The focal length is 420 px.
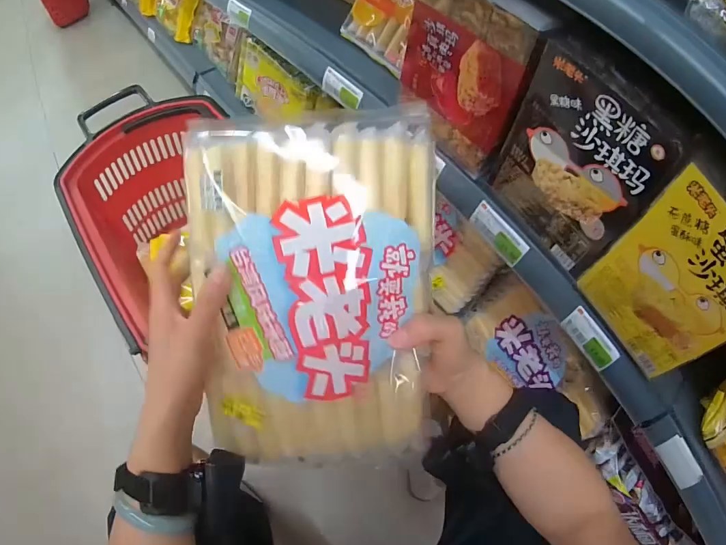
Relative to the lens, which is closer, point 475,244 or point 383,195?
point 383,195

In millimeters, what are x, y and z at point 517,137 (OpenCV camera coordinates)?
(162, -133, 395)

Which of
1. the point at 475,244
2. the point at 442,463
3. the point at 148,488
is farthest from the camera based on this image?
the point at 475,244

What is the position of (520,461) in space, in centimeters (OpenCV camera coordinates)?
(14.5, 16.7, 32.9)

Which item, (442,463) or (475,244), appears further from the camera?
(475,244)

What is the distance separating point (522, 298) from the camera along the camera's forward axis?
60.4 cm

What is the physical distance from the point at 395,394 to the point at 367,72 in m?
0.43

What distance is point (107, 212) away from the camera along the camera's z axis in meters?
0.68

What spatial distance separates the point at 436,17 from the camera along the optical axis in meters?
0.38

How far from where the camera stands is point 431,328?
1.037ft

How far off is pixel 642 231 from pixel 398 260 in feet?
0.77

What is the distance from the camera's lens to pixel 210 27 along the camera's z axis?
881mm

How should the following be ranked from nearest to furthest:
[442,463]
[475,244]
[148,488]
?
[148,488] → [442,463] → [475,244]

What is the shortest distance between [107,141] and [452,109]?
22.42 inches

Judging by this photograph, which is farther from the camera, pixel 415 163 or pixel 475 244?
pixel 475 244

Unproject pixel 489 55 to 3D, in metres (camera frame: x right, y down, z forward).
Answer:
(0.131, -0.205, 0.357)

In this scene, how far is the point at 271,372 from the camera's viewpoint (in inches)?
11.83

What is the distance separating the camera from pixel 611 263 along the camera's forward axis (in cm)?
36.6

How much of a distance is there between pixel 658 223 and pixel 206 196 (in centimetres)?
37.3

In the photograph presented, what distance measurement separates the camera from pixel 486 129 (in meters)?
0.42

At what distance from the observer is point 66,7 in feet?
3.47

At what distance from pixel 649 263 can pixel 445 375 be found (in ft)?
0.71

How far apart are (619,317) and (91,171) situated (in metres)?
0.80
